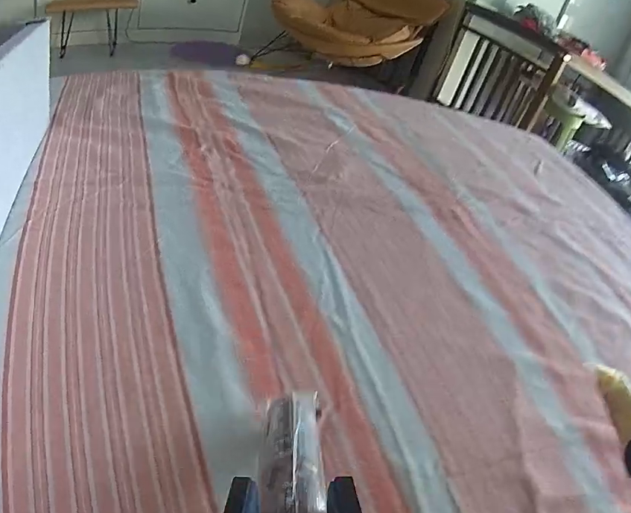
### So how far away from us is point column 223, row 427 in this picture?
Depth: 6.9 in.

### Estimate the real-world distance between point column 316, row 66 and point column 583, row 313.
Estimated: 88.9 in.

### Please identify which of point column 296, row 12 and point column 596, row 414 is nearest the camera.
Point column 596, row 414 is nearer the lens.

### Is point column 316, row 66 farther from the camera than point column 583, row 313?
yes

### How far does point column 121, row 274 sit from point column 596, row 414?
Roughly 11.8 in.

